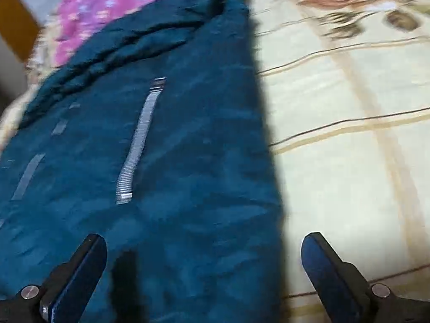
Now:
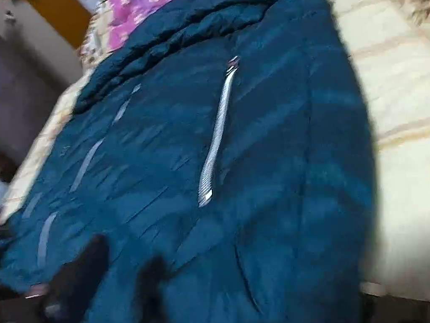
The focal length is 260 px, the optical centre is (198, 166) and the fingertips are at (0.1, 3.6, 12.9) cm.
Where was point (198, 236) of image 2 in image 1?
[119, 230]
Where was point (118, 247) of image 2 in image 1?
[56, 244]
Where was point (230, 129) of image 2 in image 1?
[149, 140]
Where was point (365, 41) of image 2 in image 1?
[278, 58]
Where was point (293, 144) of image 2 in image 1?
[200, 152]
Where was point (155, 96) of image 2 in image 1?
[89, 112]
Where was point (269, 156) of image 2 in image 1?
[180, 162]
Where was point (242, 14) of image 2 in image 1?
[170, 37]
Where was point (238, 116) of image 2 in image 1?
[157, 129]
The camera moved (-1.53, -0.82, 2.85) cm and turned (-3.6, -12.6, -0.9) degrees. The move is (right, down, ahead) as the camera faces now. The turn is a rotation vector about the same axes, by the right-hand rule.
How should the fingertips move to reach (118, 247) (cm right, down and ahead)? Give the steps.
Match in image 1: (56, 244)
Lens distortion: too large to triangulate
Depth by eye ≈ 14.6 cm
Right of the camera ≈ -4.8 cm
Down from the camera ≈ 4.9 cm
From the fingertips = (right, down, depth) - fingertips = (-4.8, 4.9, 14.6) - (0.1, 3.6, 12.9) = (-4.9, 1.3, 1.7) cm
Would the fingertips close on that exact spot? maybe
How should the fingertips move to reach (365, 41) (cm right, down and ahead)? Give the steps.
Match in image 1: (278, 58)
Lens distortion: too large to triangulate
Depth by eye ≈ 16.4 cm
Right of the camera ≈ 13.8 cm
Down from the camera ≈ -10.4 cm
From the fingertips = (right, down, depth) - fingertips = (13.8, -10.4, 16.4) - (0.1, 3.6, 12.9) = (13.7, -14.0, 3.5) cm
Would the fingertips close on that exact spot? no
